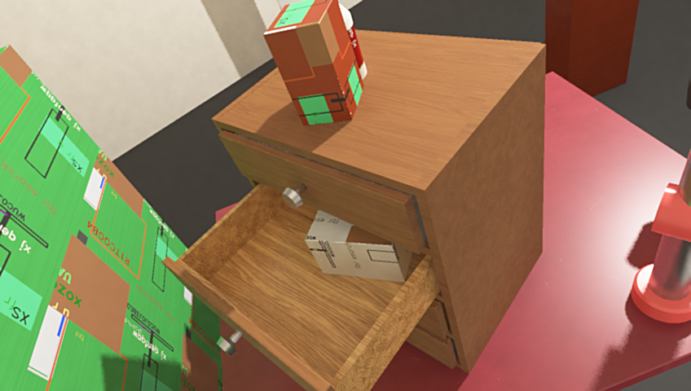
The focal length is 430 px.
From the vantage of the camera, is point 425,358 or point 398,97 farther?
point 425,358

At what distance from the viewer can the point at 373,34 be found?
25.89 inches

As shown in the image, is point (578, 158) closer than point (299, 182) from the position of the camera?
No

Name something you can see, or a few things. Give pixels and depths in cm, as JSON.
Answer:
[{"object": "box", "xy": [355, 251], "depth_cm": 53.8}]

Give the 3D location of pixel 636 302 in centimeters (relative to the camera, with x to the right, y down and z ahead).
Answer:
(43.4, 16.0, 64.6)

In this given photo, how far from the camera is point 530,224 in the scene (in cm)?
66.5

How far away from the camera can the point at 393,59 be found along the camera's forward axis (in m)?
0.58

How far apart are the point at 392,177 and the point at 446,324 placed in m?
0.27

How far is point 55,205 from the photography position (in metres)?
0.73

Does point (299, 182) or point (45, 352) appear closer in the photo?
point (299, 182)

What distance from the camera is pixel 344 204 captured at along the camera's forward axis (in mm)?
498

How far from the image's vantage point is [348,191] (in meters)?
0.47

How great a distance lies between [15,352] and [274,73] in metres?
0.51

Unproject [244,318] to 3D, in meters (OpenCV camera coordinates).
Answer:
(-0.115, 0.140, 0.492)

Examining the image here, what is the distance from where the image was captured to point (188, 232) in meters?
2.17

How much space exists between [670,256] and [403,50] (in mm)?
439

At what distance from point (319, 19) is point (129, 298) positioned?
0.67 metres

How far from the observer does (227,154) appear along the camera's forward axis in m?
2.59
